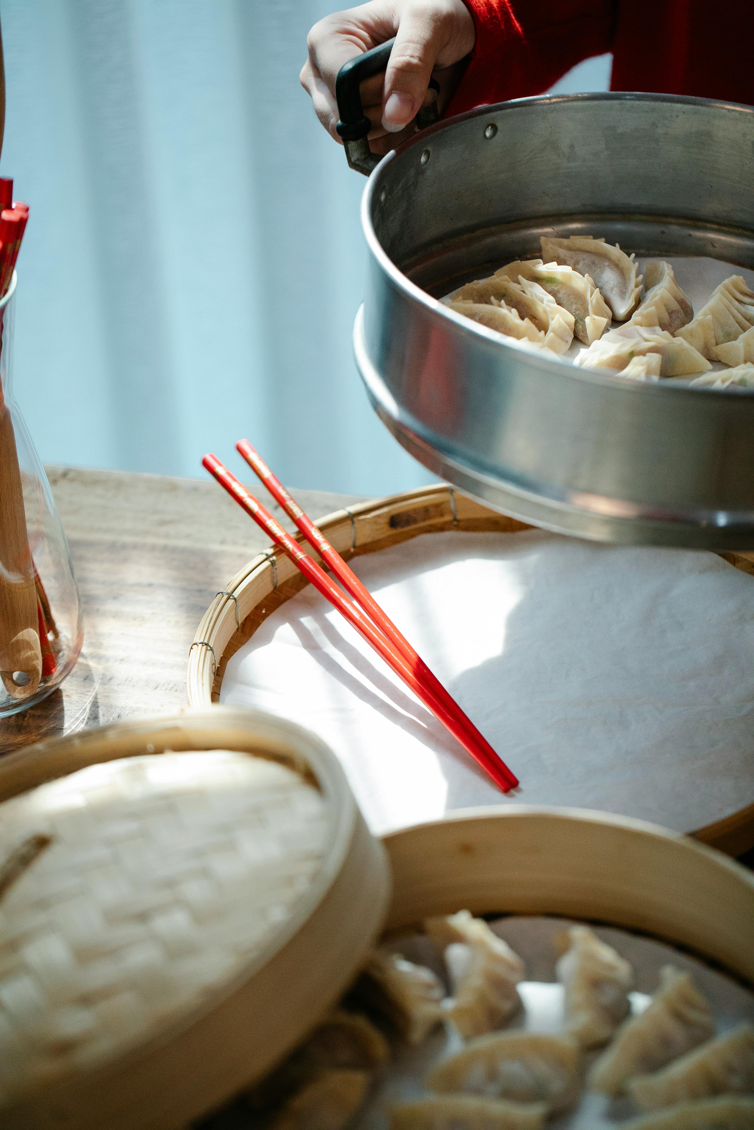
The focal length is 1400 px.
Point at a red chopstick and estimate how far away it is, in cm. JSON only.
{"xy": [364, 599], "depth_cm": 63.1}
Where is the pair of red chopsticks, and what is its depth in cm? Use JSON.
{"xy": [358, 606], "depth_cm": 64.3}
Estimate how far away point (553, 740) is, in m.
0.588
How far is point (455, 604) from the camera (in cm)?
66.4
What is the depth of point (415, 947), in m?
0.444
